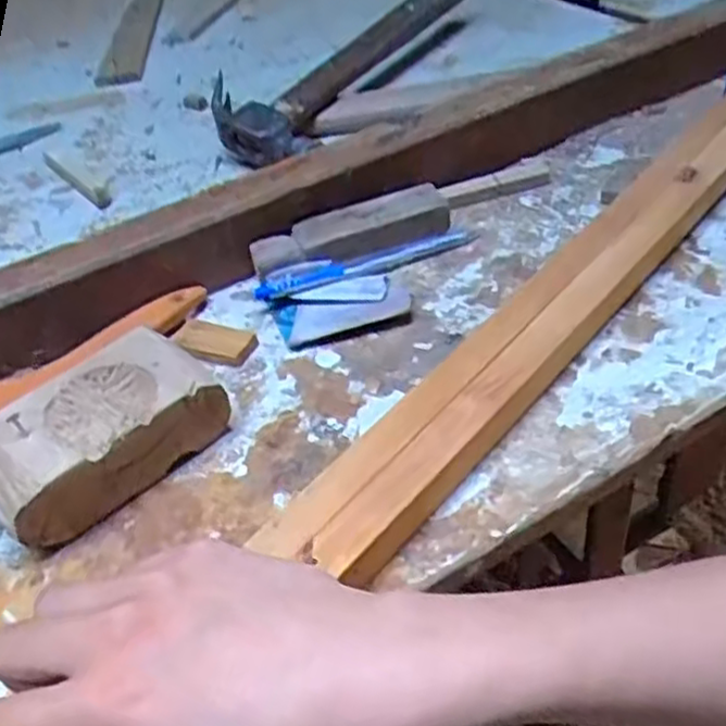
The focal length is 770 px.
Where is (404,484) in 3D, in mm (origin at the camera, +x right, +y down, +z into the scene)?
(16, 48, 303)

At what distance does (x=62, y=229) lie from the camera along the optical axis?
533 millimetres

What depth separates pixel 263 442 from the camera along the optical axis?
356mm

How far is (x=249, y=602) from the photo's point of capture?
240mm

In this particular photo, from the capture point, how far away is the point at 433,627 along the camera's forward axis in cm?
24.0

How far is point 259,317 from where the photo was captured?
1.404ft

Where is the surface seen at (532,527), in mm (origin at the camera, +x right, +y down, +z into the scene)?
(67, 66, 306)

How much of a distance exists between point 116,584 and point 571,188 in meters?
0.37

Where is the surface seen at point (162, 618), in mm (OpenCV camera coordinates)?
(-59, 76, 229)

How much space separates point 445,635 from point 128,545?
149 mm

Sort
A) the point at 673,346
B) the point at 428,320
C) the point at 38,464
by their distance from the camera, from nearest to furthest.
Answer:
1. the point at 38,464
2. the point at 673,346
3. the point at 428,320

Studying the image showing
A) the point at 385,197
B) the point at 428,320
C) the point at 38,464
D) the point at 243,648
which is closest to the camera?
the point at 243,648

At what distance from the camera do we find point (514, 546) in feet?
1.01

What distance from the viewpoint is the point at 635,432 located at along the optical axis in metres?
0.33

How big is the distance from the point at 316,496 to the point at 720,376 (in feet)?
0.64

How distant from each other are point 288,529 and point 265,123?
337 mm

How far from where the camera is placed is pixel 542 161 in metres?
0.51

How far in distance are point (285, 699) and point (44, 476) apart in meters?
0.14

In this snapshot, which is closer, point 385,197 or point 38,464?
point 38,464

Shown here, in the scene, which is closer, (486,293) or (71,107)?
(486,293)

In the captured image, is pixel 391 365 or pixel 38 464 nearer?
pixel 38 464

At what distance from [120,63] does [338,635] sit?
2.247 ft

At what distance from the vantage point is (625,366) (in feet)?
1.19
